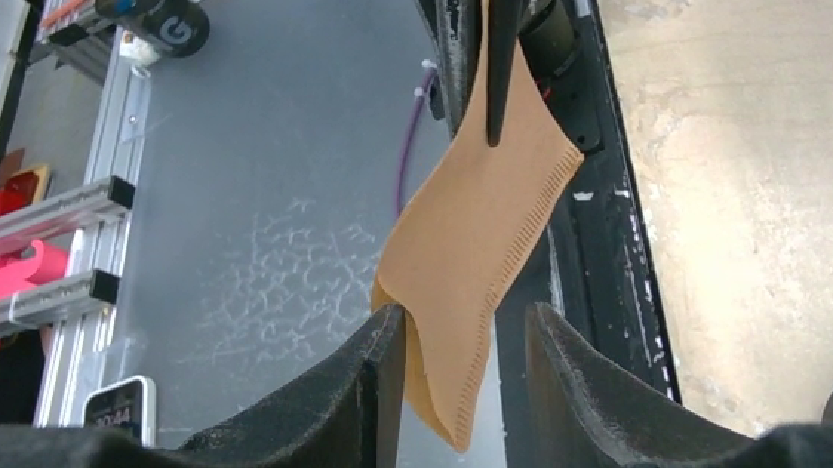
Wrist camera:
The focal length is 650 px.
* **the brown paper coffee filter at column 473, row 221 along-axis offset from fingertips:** 2.6 cm
